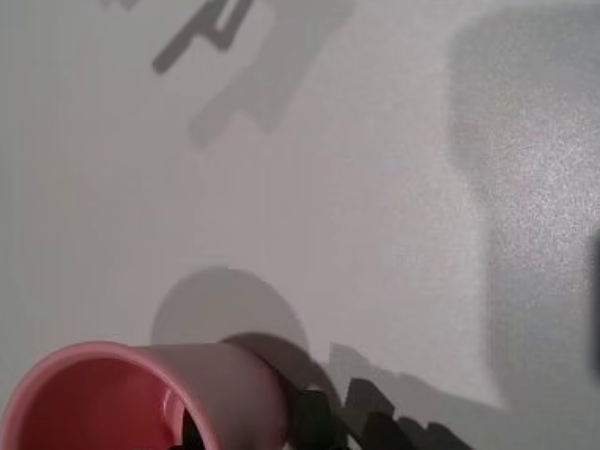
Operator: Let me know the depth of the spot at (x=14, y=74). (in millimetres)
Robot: 284 millimetres or so.
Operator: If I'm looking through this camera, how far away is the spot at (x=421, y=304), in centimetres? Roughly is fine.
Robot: Somewhere near 20 centimetres.
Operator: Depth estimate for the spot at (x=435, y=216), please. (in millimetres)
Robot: Roughly 196 millimetres.
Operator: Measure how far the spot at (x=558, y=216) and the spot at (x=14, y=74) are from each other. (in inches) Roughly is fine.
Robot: roughly 10 inches
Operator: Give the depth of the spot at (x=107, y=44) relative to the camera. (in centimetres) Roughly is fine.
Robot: It's 26 centimetres away.
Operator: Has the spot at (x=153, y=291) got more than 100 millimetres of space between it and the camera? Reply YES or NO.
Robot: YES.
